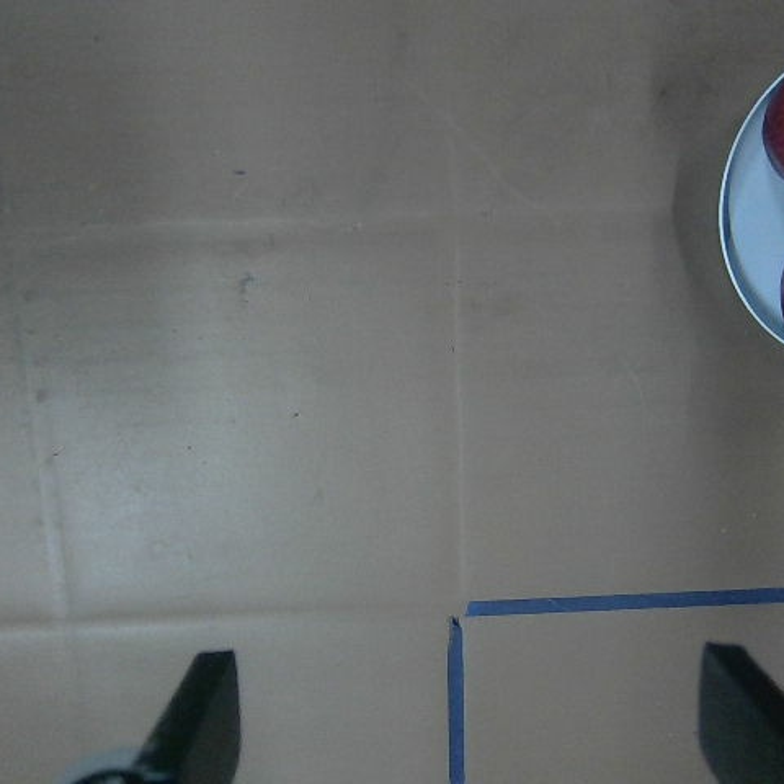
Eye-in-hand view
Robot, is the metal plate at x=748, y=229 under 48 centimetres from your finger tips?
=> Yes.
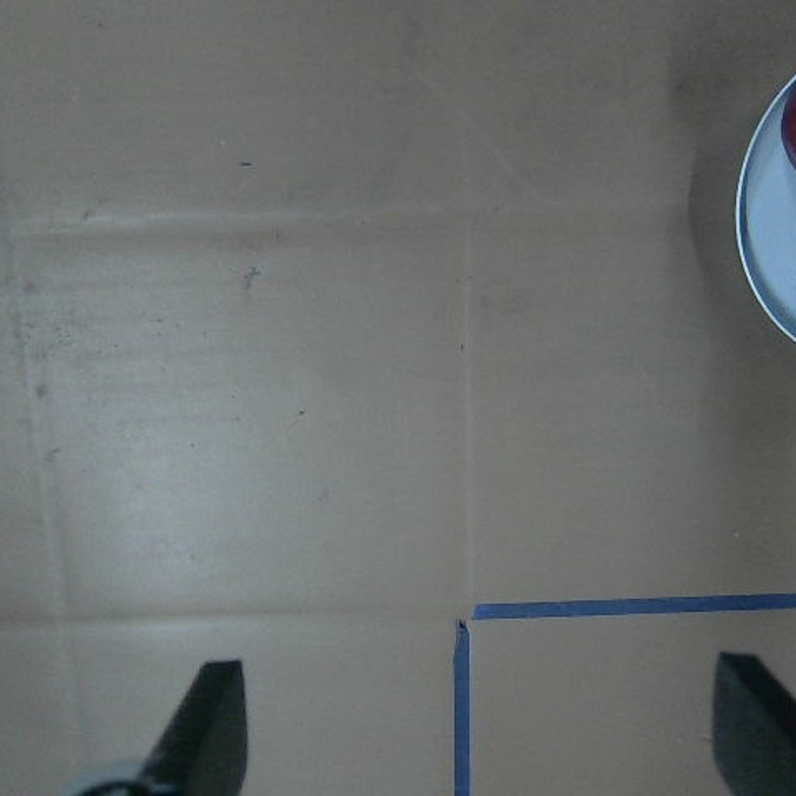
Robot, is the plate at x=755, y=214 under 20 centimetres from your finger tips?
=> No.
